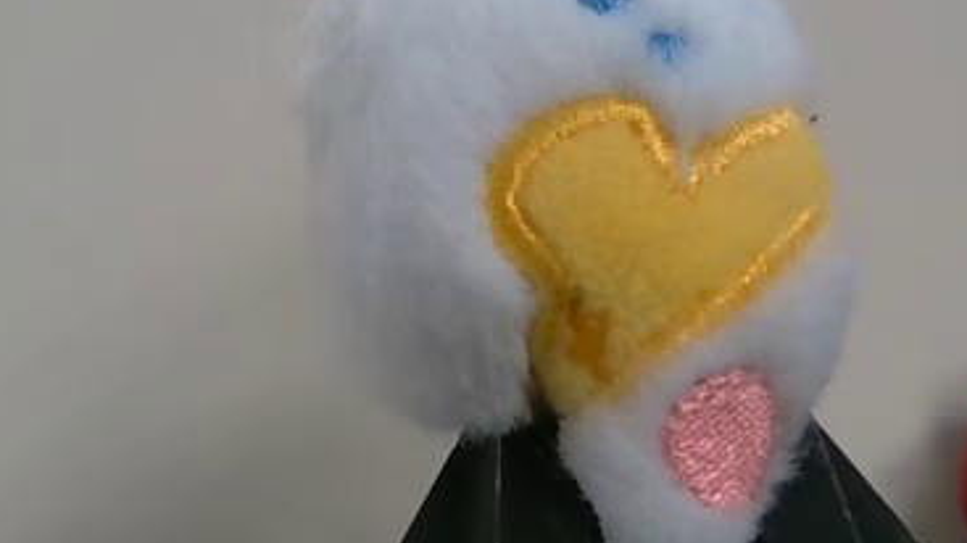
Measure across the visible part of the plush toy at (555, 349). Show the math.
True size ≈ 3.5 cm
Endpoints: (383, 384), (850, 289)
Size in pixels = √((850 − 383)² + (384 − 289)²) = 477 px
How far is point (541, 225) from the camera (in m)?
0.069
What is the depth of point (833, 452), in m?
0.079
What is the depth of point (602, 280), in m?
0.068
